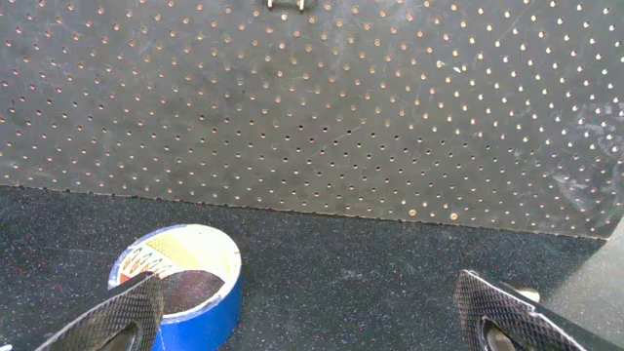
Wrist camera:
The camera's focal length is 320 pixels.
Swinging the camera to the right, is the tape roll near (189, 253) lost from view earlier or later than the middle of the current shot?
earlier
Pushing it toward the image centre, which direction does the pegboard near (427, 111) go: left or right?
left
